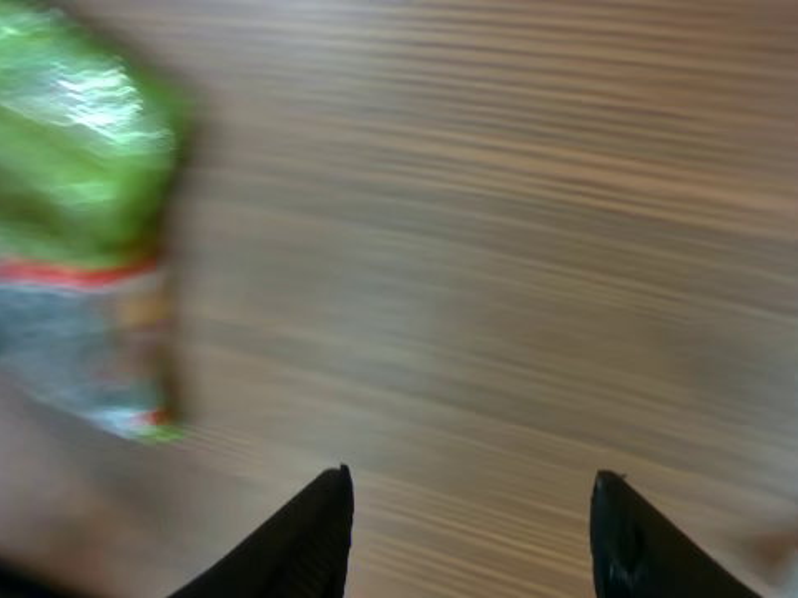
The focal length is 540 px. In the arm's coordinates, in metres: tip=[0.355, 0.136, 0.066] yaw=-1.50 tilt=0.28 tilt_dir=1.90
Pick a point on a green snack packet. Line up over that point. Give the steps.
Green snack packet: at (64, 118)
Spot straight below the gripper: (543, 293)
Gap right in the image ≈ -0.144 m
Gap up in the image ≈ 0.046 m
Image right, in the arm's axes = (cos(yaw), sin(yaw)) = (cos(-1.50), sin(-1.50)) = (0.071, -0.997)
Image up, in the arm's axes = (-sin(yaw), cos(yaw)) = (0.997, 0.071)
Move = gap right × image right + gap up × image up = -0.144 × (0.071, -0.997) + 0.046 × (0.997, 0.071) = (0.036, 0.147) m
New position = tip + move = (0.355, 0.136) + (0.036, 0.147) = (0.391, 0.283) m
Distance to move = √(0.036² + 0.147²) = 0.151 m
Lined up already (within 0.02 m)? 0.151 ≥ 0.02, so no
